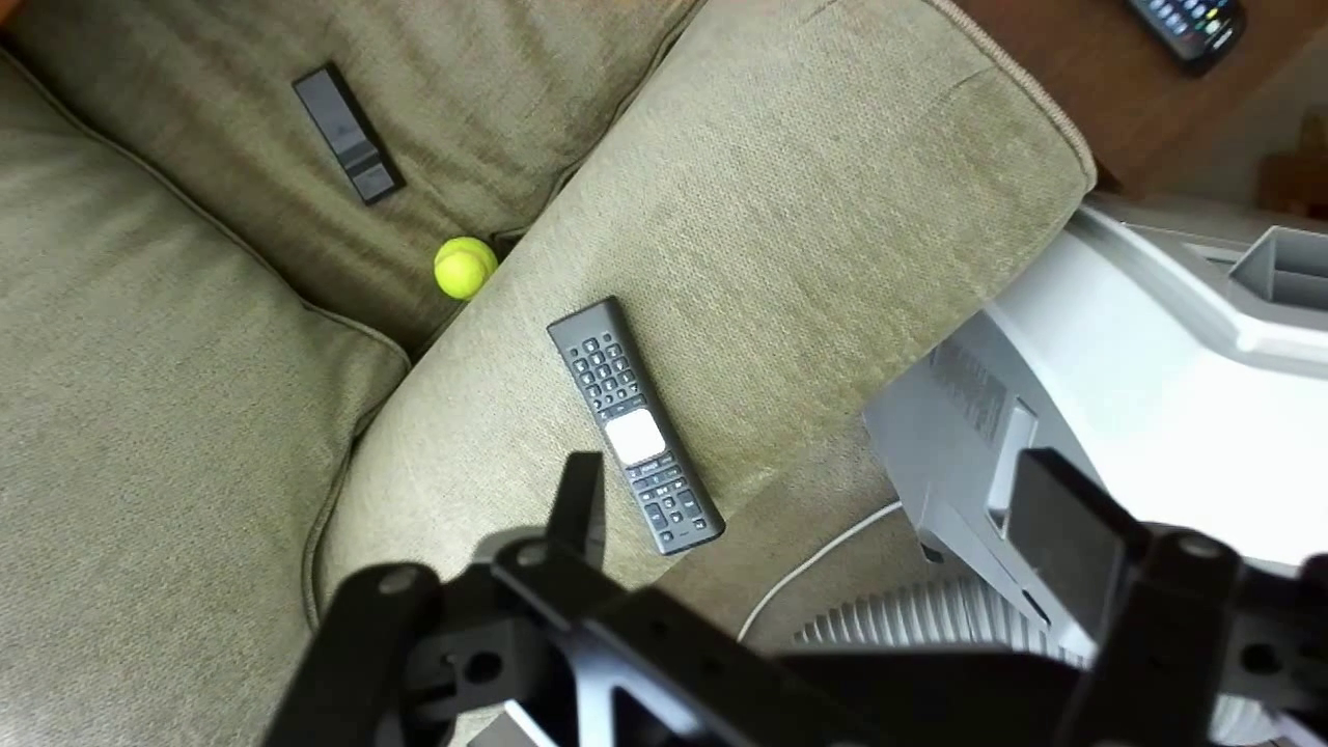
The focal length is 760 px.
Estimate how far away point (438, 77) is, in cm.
69.8
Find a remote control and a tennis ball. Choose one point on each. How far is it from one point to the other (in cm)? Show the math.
Remote control: at (592, 335), depth ≈ 50.7 cm
Tennis ball: at (463, 260), depth ≈ 73.2 cm
Offset across the image ≈ 16.9 cm
Depth offset = 73.2 - 50.7 = 22.5 cm
Distance = √(offset across the image² + depth offset²) = √(16.9² + 22.5²) = 28.1 cm
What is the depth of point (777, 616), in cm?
137.6
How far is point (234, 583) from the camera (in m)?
0.570
